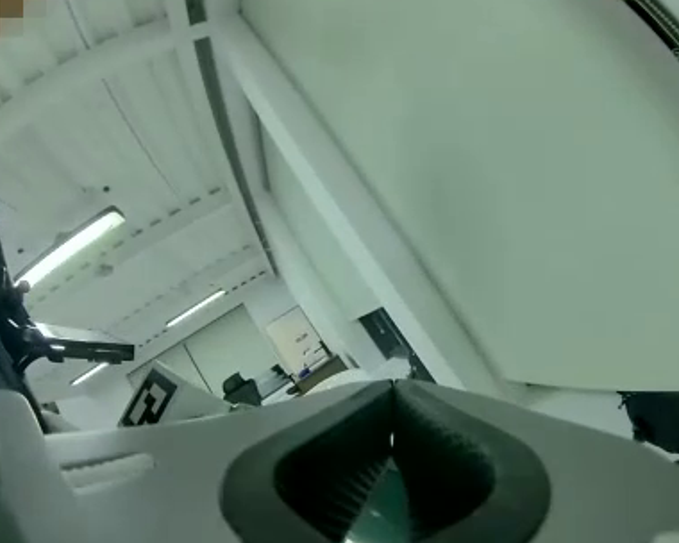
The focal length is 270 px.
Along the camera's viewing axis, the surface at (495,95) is twenty-nine centimetres out.
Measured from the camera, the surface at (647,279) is twenty centimetres away.
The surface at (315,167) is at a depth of seventy-eight centimetres.
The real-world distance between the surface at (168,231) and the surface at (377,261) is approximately two hundred fifty-eight centimetres.
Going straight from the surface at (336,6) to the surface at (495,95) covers forty-six centimetres.
